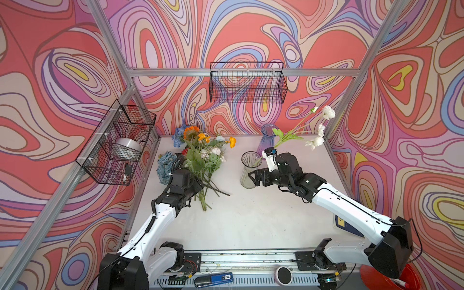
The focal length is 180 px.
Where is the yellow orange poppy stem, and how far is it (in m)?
(232, 141), 1.049 m
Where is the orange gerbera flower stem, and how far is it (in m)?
(189, 132), 0.994 m
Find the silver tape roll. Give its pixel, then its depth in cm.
(125, 148), 70.8 cm
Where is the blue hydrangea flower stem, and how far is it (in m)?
(177, 137), 1.126 m
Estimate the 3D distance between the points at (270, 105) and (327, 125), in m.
0.455
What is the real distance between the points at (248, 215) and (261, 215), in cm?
6.6
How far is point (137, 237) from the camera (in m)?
0.452
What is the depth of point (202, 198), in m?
0.918
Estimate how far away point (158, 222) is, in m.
0.498
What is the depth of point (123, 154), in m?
0.738
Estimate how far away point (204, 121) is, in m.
1.193
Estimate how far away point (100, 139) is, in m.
0.692
